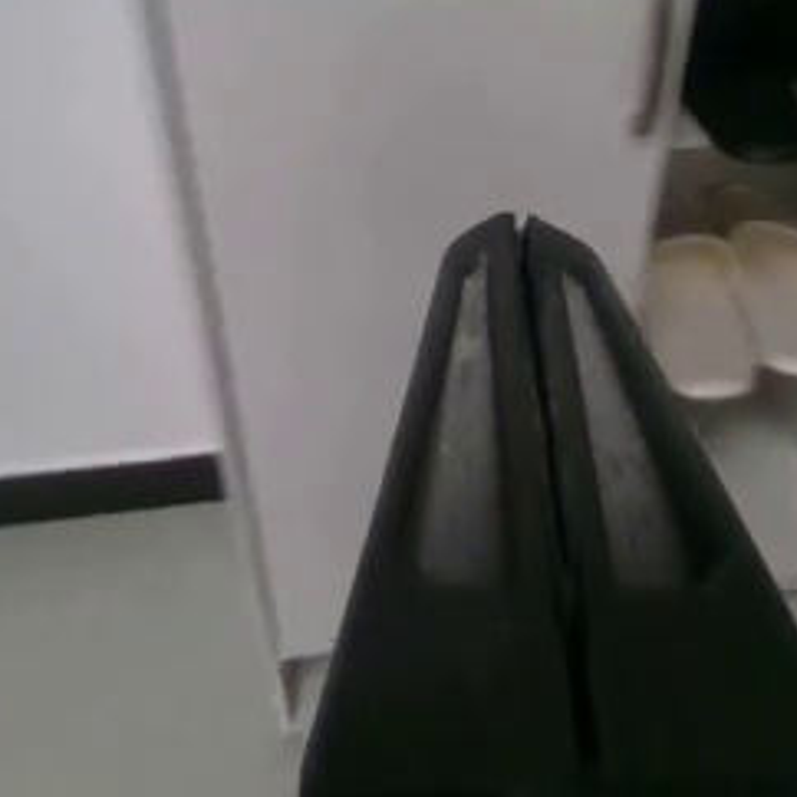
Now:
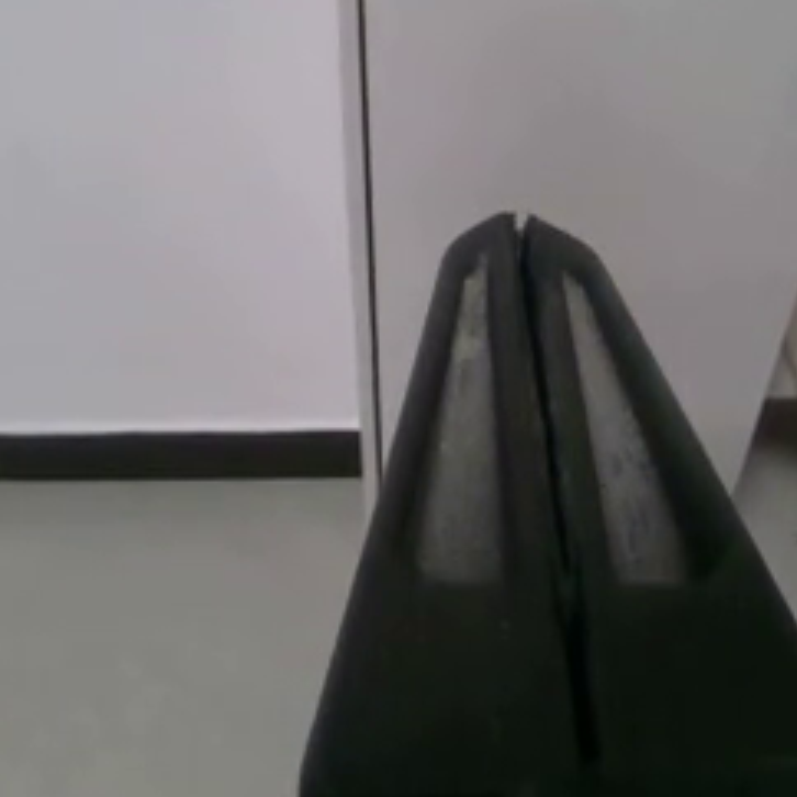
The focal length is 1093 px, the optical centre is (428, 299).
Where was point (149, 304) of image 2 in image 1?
[1, 345]
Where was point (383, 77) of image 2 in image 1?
[193, 98]
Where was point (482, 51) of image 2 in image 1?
[291, 63]
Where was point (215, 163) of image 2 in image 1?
[53, 193]
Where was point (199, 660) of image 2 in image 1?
[88, 705]
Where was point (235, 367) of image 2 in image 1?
[99, 400]
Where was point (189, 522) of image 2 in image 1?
[67, 563]
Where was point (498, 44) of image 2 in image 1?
[307, 56]
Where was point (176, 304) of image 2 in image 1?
[29, 342]
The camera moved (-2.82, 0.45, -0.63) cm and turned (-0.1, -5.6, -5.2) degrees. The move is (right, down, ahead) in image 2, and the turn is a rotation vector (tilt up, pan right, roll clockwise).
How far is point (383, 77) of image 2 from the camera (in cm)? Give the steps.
In image 1: (193, 98)
Lens distortion: small
Corrected for the turn = (193, 98) rotated by (0.1, 5.6, 5.2) degrees = (321, 84)
Parallax in x = 321 - 383 = -62 px
Pixels from centre = 321 - 428 = -107 px
Depth = (focal length · move right - pixels from centre · move ahead) / parallax = (1093 · (-2.82) - (-107) · (-0.63)) / (-62) = (-3082.26 - 67.41) / (-62) = -3149.67 / (-62) = 50.8 cm
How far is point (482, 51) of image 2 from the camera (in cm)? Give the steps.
In image 1: (291, 63)
Lens distortion: small
Corrected for the turn = (291, 63) rotated by (0.1, 5.6, 5.2) degrees = (420, 56)
Parallax in x = 420 - 482 = -62 px
Pixels from centre = 420 - 428 = -8 px
Depth = (focal length · move right - pixels from centre · move ahead) / parallax = (1093 · (-2.82) - (-8) · (-0.63)) / (-62) = (-3082.26 - 5.04) / (-62) = -3087.3 / (-62) = 49.8 cm
